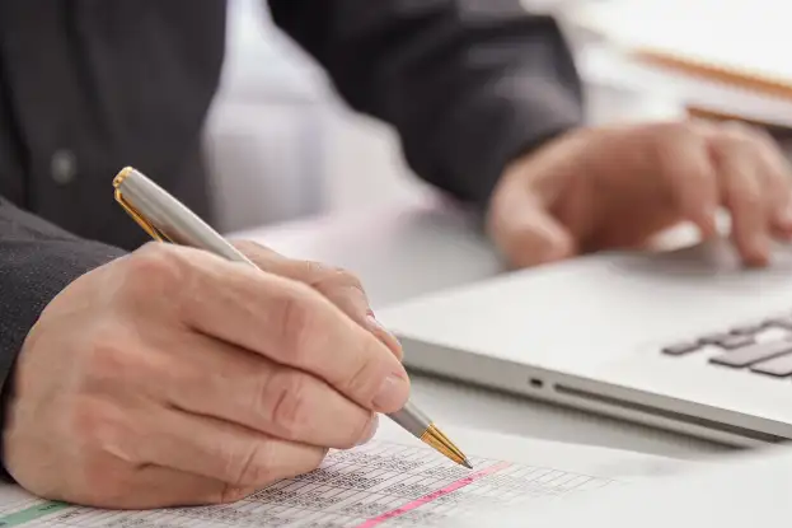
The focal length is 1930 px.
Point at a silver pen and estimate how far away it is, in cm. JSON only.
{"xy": [207, 238], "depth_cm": 52.5}
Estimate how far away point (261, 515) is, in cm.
50.4
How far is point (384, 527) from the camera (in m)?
0.491
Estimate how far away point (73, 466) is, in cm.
51.4
